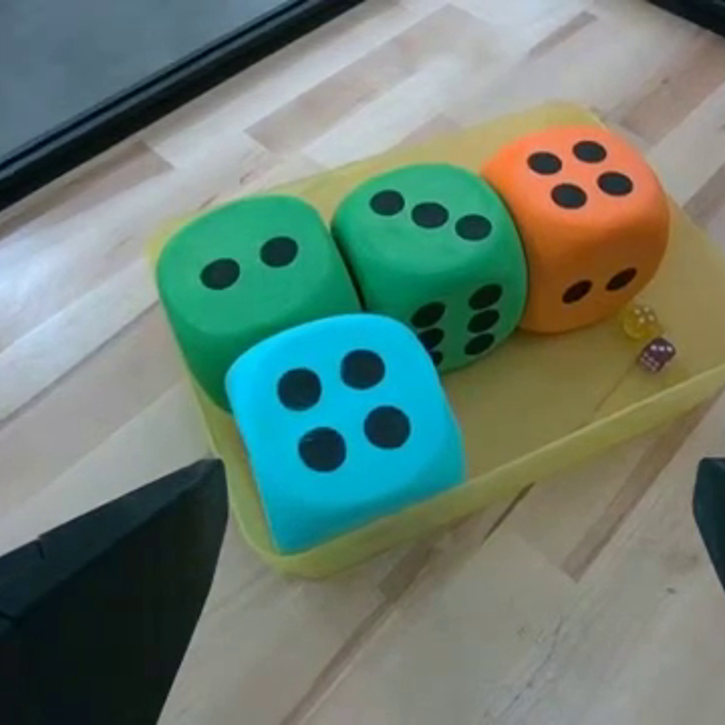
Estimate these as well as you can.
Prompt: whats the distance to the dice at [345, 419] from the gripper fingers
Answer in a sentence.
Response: Measured at the fingertips, my distance to the dice at [345, 419] is 136 mm.

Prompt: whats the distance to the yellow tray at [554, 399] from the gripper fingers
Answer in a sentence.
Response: Measured at the fingertips, my distance to the yellow tray at [554, 399] is 246 mm.

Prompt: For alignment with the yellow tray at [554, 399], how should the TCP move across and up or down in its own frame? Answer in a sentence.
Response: The sideways and vertical offset from the gripper's axis to the yellow tray at [554, 399] is 67 mm right and 78 mm down.

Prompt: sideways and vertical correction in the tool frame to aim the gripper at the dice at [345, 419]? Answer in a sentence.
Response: To center the dice at [345, 419] on the tool axis, the gripper moves 33 mm left and 45 mm down.

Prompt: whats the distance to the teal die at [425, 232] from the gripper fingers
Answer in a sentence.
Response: Measured at the fingertips, my distance to the teal die at [425, 232] is 204 mm.

